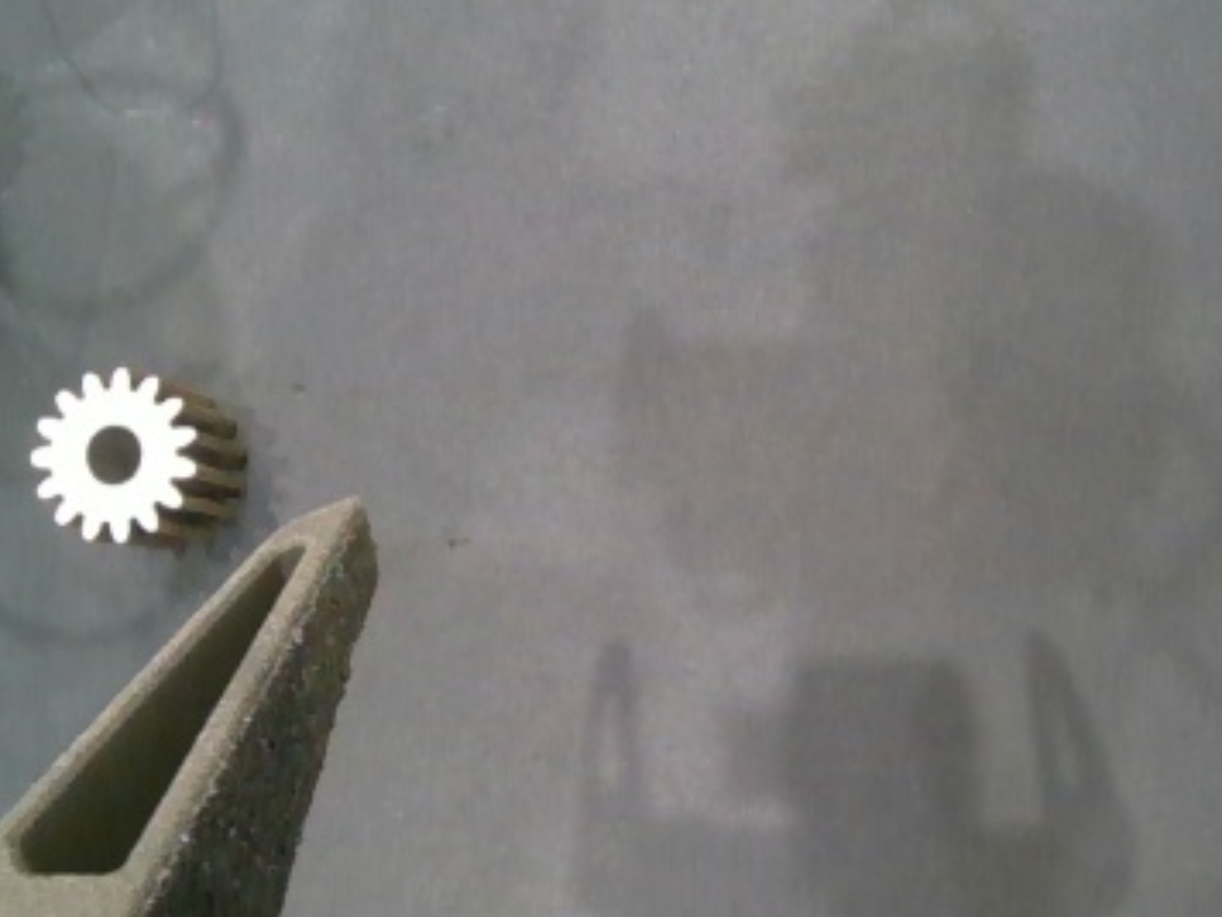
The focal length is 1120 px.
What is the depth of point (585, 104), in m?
0.284
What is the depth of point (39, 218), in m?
0.299
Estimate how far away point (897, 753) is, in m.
0.267
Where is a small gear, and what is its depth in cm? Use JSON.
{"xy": [139, 458], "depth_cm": 27.6}
